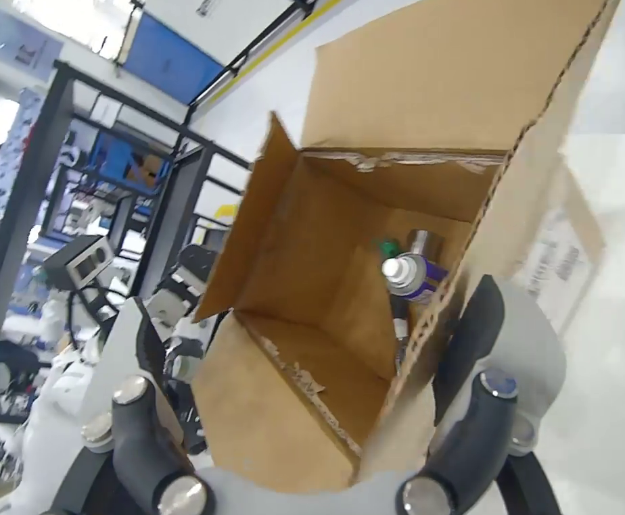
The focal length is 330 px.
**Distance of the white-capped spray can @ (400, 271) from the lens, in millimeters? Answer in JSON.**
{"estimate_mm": 301}

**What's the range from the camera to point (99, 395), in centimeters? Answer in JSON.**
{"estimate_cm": 8.3}

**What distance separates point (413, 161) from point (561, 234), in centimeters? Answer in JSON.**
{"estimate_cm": 12.5}

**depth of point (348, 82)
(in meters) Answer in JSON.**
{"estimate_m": 0.361}

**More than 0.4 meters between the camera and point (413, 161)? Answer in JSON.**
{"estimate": false}

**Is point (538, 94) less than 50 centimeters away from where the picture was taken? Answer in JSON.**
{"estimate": true}

